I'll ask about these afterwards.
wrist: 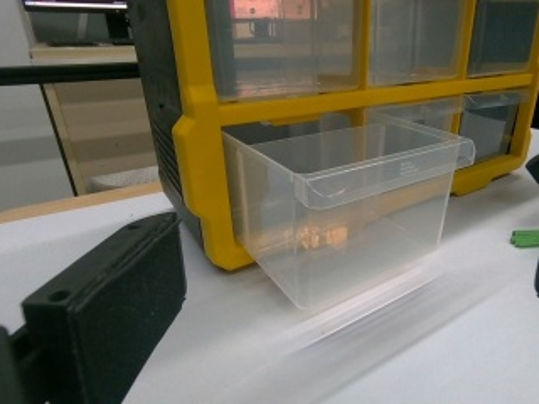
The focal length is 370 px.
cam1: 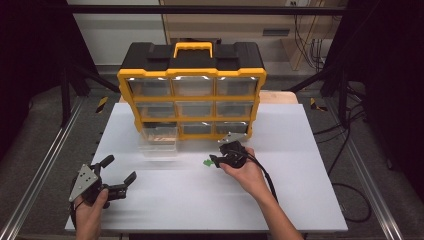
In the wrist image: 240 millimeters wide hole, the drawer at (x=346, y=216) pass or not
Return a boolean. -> true
